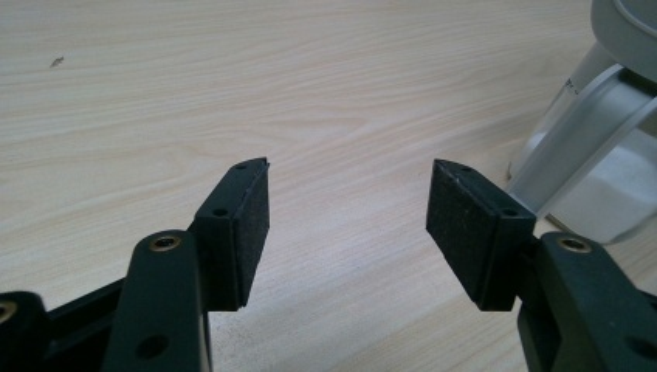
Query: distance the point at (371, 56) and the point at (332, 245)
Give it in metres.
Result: 0.209 metres
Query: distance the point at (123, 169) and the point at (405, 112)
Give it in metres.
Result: 0.193 metres
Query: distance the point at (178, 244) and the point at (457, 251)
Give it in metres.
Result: 0.072 metres
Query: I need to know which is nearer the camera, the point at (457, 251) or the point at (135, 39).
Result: the point at (457, 251)
